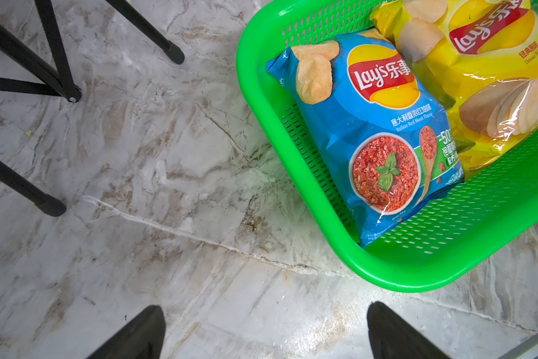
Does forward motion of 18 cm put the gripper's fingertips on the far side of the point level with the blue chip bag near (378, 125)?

yes

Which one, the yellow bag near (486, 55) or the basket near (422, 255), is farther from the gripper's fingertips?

the yellow bag

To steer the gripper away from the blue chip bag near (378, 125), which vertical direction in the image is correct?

down

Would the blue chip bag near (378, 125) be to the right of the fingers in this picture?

yes

